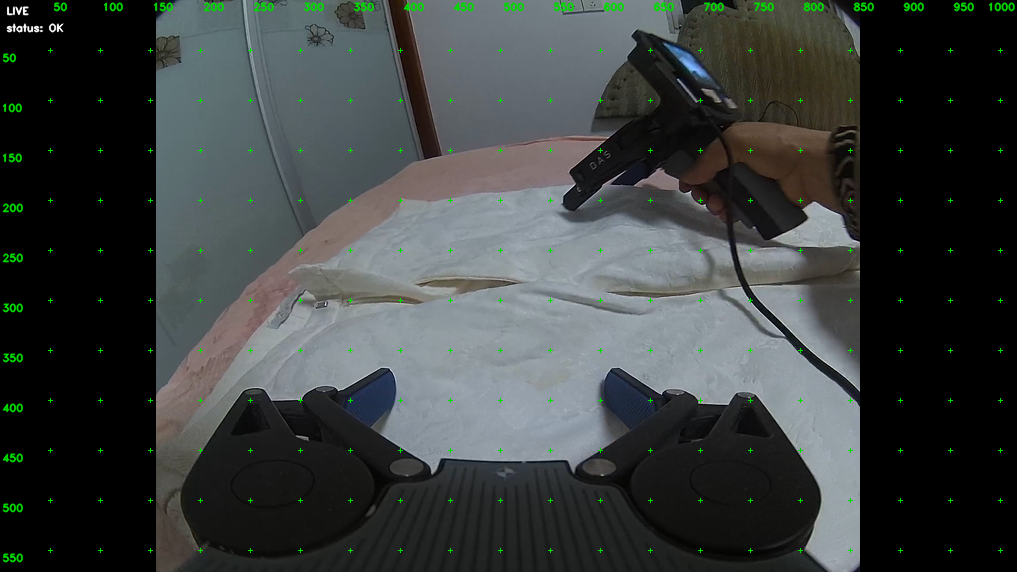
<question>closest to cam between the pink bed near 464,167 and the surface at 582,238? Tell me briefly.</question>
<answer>The surface at 582,238 is the nearer one.</answer>
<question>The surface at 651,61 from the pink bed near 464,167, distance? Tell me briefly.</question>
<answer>approx 369 millimetres</answer>
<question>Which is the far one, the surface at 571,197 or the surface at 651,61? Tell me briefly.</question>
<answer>The surface at 571,197 is farther.</answer>
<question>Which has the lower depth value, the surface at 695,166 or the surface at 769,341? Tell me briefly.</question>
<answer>The surface at 769,341, I think.</answer>
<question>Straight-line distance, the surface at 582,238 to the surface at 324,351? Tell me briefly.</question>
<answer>Roughly 184 millimetres.</answer>
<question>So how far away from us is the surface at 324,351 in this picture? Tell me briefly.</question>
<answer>I'd say 170 millimetres.</answer>
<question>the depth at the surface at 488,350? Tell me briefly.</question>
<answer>Somewhere near 158 millimetres.</answer>
